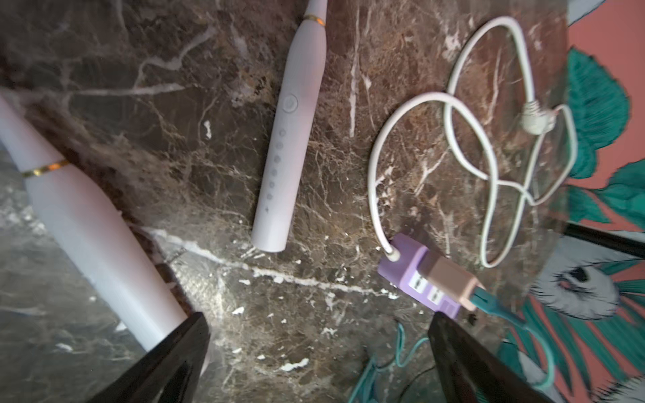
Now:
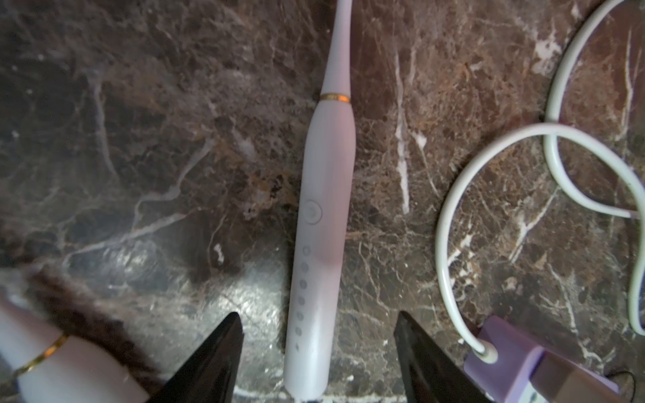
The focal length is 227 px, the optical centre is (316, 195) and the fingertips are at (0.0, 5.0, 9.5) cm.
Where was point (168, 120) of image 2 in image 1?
out of view
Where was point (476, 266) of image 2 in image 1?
[393, 192]
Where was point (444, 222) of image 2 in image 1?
[376, 149]
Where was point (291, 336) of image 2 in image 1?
[262, 201]
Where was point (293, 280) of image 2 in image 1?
[269, 158]
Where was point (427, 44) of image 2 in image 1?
[379, 9]
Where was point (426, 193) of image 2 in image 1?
[366, 125]
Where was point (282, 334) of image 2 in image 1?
[251, 212]
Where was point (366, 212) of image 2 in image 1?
[324, 128]
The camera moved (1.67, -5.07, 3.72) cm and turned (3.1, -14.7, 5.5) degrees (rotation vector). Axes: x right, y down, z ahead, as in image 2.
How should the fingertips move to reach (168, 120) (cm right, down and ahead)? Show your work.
In image 1: out of view, so can't triangulate
Depth by eye ≈ 9.6 cm
Right of the camera ≈ -6.3 cm
Down from the camera ≈ -3.0 cm
From the fingertips = (right, down, depth) - fingertips = (-6.3, -3.0, 9.6) - (0.0, 5.0, 9.5) = (-6.3, -8.0, 0.1) cm
Would closing now pinch that exact spot? no
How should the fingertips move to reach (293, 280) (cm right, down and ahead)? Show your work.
In image 1: (269, 158)
Lens distortion: small
Corrected for the turn = (269, 158) rotated by (-3.1, 14.7, -5.5) degrees = (325, 173)
Parallax in y = 173 - 280 = -107 px
Pixels from centre = 173 - 195 = -22 px
Depth = (focal length × move down - pixels from centre × move ahead) / parallax = (227 × (-5.07) - (-22) × 3.72) / (-107) = (-1150.89 - (-81.84)) / (-107) = -1069.05 / (-107) = 10.0 cm
Right of the camera ≈ -1.0 cm
Down from the camera ≈ 3.5 cm
From the fingertips = (right, down, depth) - fingertips = (-1.0, 3.5, 10.0) - (0.0, 5.0, 9.5) = (-1.0, -1.5, 0.5) cm
Would closing now pinch that exact spot? maybe
